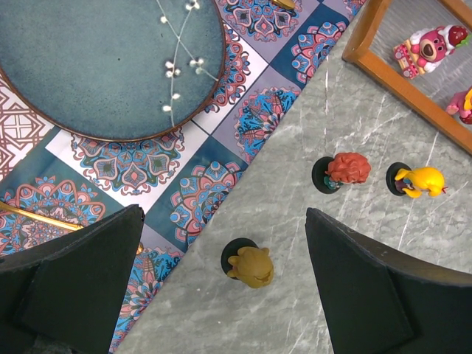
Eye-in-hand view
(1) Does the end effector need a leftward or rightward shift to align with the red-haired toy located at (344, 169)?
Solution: right
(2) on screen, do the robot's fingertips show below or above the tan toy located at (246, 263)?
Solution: Above.
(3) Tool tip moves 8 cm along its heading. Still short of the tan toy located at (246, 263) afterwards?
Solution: No.
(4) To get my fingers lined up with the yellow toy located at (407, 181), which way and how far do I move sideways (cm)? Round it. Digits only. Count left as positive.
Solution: -23
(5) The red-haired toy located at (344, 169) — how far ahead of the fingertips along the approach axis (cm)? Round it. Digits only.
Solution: 13
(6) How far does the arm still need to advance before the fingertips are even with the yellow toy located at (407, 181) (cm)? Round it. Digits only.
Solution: 15
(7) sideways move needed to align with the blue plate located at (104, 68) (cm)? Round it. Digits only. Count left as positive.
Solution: +13
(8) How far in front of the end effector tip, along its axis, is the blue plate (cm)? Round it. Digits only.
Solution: 18
